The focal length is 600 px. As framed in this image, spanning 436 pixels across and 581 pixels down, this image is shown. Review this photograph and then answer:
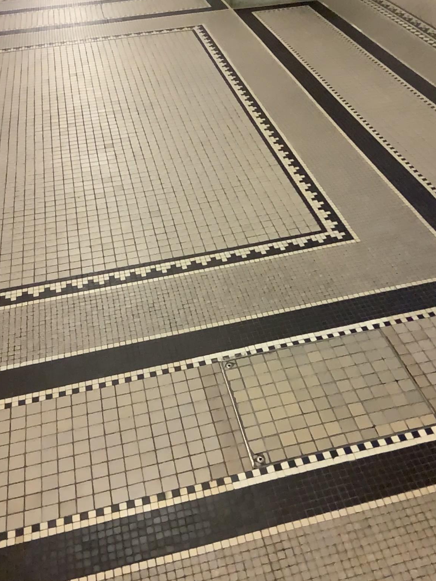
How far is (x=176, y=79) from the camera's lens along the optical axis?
12.3 feet

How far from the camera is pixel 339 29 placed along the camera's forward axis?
440 cm

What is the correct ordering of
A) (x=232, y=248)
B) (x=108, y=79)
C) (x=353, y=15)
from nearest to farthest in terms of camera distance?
1. (x=232, y=248)
2. (x=108, y=79)
3. (x=353, y=15)

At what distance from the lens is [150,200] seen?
2668mm

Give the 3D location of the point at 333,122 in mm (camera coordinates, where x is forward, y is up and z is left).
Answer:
(3170, 907, -623)

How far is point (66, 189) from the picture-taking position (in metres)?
2.77

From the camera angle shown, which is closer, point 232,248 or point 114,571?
point 114,571

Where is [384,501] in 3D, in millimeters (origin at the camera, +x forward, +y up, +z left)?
(1523, -533, -420)

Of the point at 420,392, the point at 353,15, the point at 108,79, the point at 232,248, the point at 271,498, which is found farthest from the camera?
the point at 353,15

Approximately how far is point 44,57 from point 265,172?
2.32 metres

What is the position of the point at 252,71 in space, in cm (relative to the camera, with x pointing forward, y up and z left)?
(380, 142, -22)

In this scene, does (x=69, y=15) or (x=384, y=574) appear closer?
(x=384, y=574)

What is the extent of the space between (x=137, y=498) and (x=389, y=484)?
656 mm

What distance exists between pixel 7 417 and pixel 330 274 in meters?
1.21

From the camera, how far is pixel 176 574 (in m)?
1.40

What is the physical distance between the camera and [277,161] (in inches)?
113

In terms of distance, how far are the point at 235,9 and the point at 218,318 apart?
374cm

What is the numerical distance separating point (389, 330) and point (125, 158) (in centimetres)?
164

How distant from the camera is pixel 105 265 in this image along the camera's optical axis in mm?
2332

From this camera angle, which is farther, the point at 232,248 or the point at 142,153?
the point at 142,153

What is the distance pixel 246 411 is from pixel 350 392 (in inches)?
12.6

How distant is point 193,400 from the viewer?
5.93ft

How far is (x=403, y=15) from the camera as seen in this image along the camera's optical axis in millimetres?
4564
